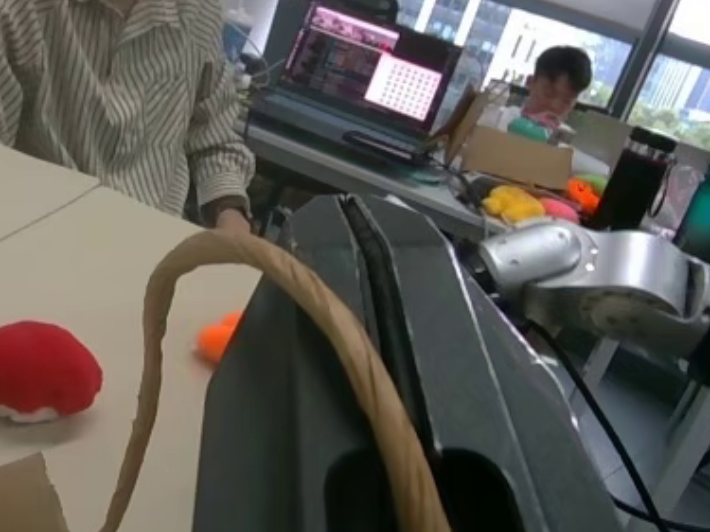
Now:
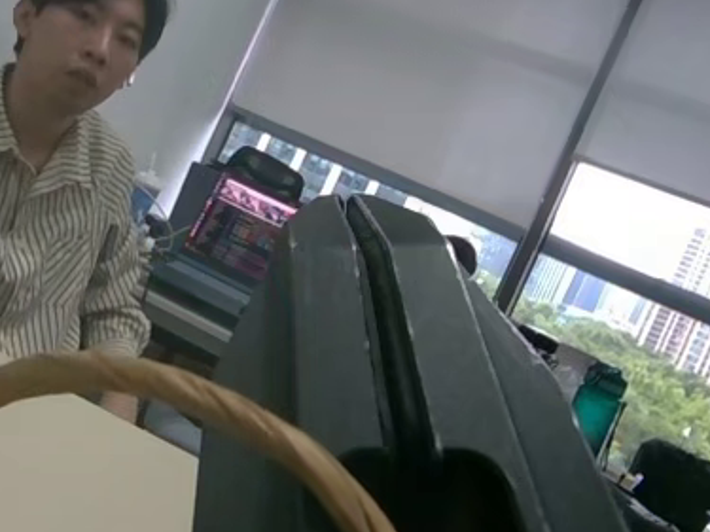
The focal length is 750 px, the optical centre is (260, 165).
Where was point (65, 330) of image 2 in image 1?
[173, 168]
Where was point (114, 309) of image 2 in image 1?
[218, 145]
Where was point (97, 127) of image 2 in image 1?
out of view
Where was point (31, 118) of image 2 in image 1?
out of view
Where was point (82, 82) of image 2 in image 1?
out of view
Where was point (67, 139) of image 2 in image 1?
out of view
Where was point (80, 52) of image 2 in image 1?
out of view
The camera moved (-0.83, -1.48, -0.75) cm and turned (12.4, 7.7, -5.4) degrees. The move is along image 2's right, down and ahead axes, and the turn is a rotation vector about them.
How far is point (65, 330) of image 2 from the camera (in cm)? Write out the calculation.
In image 1: (173, 168)
Lens distortion: small
Corrected for the turn = (173, 168) rotated by (-12.4, -7.7, 5.4) degrees = (57, 322)
Parallax in x = 57 - 65 = -8 px, too small to triangulate
Estimated depth: about 106.7 cm
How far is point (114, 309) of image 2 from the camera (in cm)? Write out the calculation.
In image 1: (218, 145)
Lens distortion: small
Corrected for the turn = (218, 145) rotated by (-12.4, -7.7, 5.4) degrees = (108, 301)
Parallax in y = 301 - 309 = -8 px, too small to triangulate
Estimated depth: about 116.7 cm
